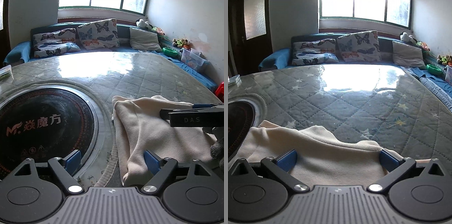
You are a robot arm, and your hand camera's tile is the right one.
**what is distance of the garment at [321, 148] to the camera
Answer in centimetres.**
about 13.5 centimetres

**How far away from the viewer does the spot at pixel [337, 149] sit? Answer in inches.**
about 5.2 inches

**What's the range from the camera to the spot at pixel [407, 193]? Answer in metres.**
about 0.045 metres

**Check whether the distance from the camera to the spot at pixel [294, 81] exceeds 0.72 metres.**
nope

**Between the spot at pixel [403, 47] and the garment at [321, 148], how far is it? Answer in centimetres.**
about 188.8 centimetres

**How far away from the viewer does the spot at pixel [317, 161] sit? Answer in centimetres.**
about 12.8 centimetres

